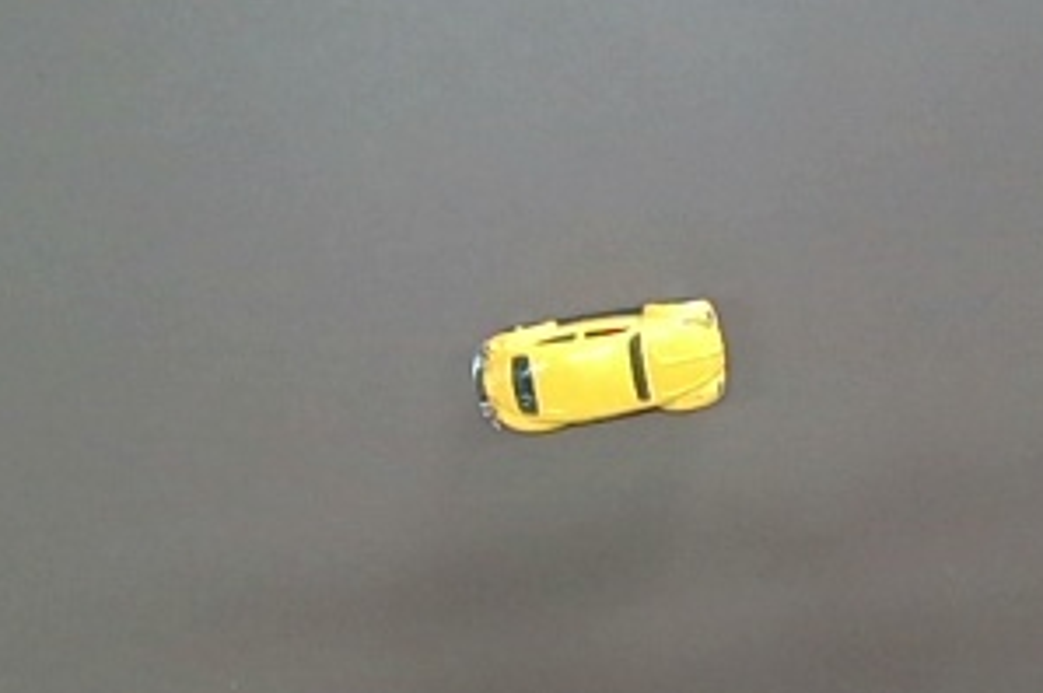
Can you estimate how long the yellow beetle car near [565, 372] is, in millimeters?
That's around 108 mm.
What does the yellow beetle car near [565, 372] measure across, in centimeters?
Best guess: 4.4 cm.
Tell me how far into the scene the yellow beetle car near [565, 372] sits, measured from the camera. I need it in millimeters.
578 mm, roughly.
